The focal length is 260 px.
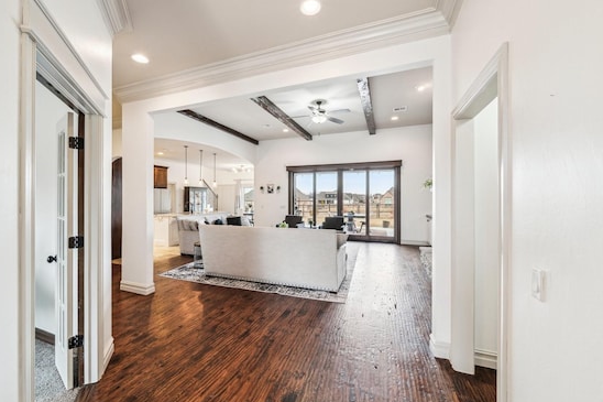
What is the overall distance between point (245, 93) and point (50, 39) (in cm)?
208

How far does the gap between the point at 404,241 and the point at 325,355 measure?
5.99 m

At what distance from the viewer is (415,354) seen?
2.32m

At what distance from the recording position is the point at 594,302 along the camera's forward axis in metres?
0.81

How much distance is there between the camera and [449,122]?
228 cm

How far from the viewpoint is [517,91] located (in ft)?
4.05

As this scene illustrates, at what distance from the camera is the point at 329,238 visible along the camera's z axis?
12.0ft

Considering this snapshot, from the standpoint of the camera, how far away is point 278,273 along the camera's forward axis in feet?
13.0

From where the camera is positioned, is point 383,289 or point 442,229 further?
point 383,289

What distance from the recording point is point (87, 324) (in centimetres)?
182

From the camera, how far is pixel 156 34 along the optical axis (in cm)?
252

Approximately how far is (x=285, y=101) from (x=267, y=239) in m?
2.79

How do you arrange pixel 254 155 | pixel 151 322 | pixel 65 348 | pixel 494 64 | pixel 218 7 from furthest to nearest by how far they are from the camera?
pixel 254 155 → pixel 151 322 → pixel 218 7 → pixel 65 348 → pixel 494 64

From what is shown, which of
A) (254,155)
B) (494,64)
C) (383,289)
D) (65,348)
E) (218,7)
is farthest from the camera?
(254,155)

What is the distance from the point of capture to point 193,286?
3874 millimetres

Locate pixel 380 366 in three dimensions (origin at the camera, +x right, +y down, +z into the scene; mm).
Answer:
(614, 1307, 2140)

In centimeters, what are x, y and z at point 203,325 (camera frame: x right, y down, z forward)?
(-104, 130, 270)

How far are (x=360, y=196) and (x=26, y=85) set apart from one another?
25.6 ft

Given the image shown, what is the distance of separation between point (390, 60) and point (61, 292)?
3438mm

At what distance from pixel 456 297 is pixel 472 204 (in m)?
0.73

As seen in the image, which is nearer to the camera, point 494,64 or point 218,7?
point 494,64

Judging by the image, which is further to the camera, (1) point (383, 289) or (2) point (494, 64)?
(1) point (383, 289)

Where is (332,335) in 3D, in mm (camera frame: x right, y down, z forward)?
(294, 1301, 2589)
